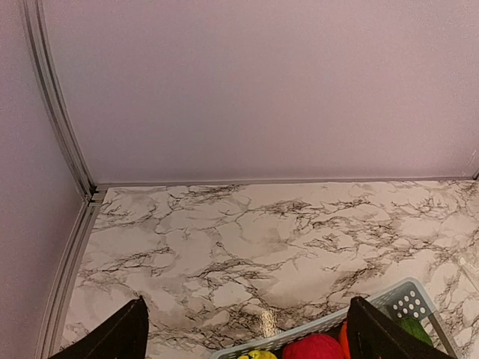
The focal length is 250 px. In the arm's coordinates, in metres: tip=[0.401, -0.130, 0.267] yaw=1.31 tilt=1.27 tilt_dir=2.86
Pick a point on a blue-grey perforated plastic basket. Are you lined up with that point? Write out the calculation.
Blue-grey perforated plastic basket: at (405, 299)
Going straight down, the gripper lands: below the picture
Error right in the picture ≈ 0.243 m
Error up in the picture ≈ 0.069 m
Picture right, in the arm's axes = (cos(yaw), sin(yaw)) = (cos(1.31), sin(1.31)) = (0.258, 0.966)
Picture up, in the arm's axes = (-sin(yaw), cos(yaw)) = (-0.966, 0.258)
Move = error right * picture right + error up * picture up = 0.243 * (0.258, 0.966) + 0.069 * (-0.966, 0.258) = (-0.004, 0.253) m
New position = tip + move = (0.401, -0.130) + (-0.004, 0.253) = (0.397, 0.123) m
Length of the move = sqrt((-0.004)^2 + 0.253^2) = 0.253 m
Lined up (within 0.02 m)? 0.253 >= 0.02, so no
